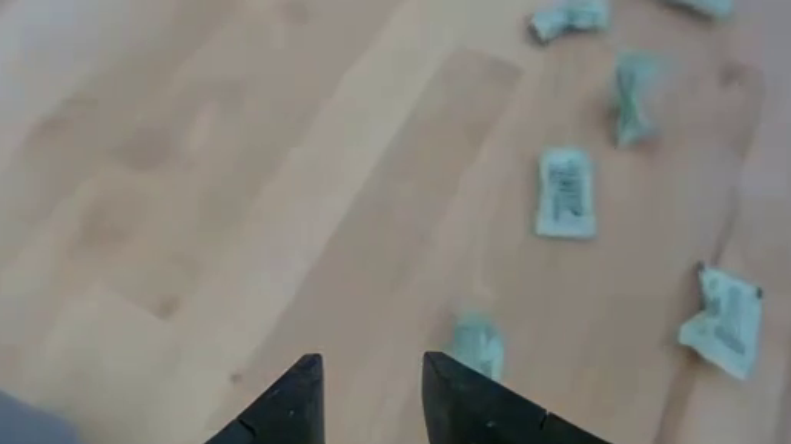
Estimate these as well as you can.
Operator: How far apart are the jaw tips and the pale green paper sachet seen at (721, 332)? Use a full sentence.
Robot: The pale green paper sachet seen at (721, 332) sits 23.4 centimeters from the gripper's fingertips.
